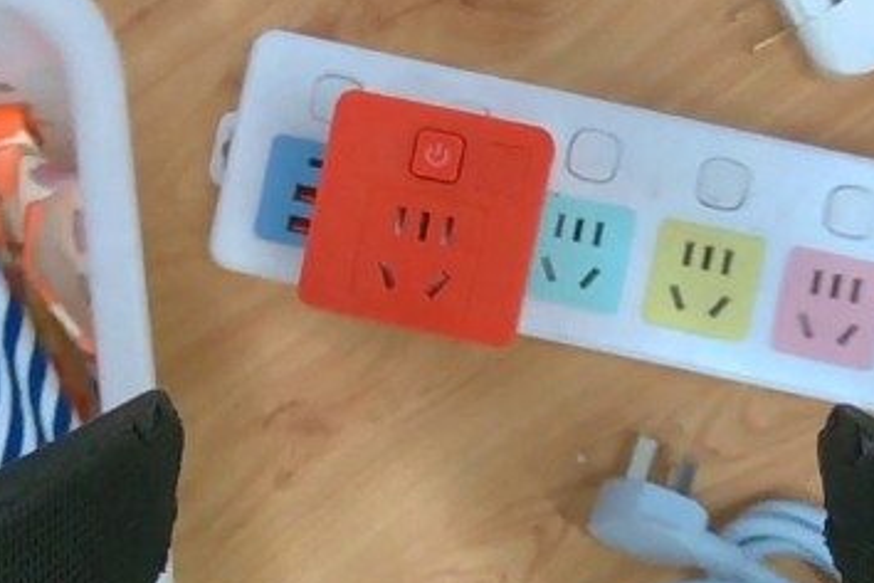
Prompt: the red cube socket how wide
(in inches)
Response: roughly 2.3 inches

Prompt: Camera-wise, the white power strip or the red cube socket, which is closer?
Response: the red cube socket

